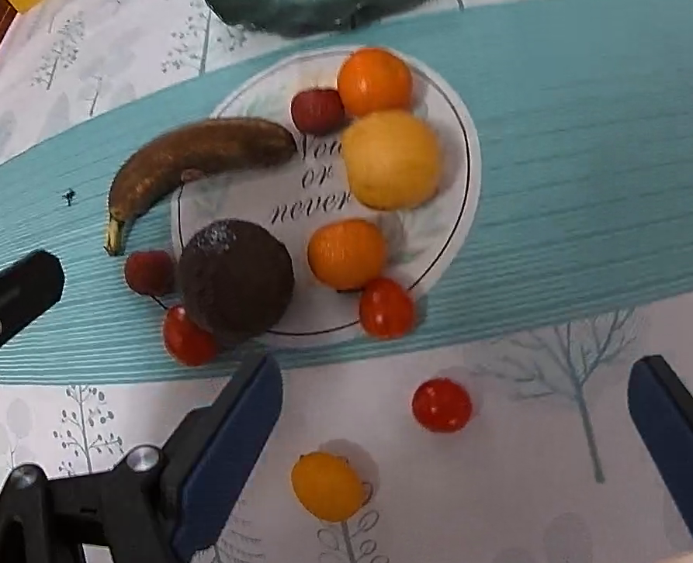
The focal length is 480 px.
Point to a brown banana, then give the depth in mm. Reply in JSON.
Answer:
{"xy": [198, 162], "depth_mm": 285}

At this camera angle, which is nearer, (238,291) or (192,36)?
(238,291)

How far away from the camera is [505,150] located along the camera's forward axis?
252mm

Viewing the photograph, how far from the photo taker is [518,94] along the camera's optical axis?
0.852ft

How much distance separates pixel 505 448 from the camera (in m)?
0.213

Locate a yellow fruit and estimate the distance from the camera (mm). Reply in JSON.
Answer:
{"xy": [389, 158], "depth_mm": 221}

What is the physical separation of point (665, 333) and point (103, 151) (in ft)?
1.383

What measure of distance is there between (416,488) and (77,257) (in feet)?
0.957

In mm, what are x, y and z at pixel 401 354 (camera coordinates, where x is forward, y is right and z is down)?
(241, 27, 37)

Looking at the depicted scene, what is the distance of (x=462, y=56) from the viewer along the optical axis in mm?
279

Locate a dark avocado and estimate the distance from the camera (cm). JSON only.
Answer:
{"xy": [234, 278], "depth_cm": 22.6}

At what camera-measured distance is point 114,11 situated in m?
0.429

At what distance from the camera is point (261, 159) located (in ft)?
0.916

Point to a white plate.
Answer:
[446,153]

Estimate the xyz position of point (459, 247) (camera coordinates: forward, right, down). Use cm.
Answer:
(24.6, 6.0, -1.8)

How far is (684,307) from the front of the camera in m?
0.200

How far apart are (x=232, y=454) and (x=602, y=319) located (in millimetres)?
193

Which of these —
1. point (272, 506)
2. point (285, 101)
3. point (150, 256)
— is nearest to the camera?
point (272, 506)

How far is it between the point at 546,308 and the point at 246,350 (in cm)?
16.6

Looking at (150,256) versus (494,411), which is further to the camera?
(150,256)

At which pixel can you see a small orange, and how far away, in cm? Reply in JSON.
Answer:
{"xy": [327, 484], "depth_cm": 21.0}

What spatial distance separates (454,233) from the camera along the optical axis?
24.9 cm
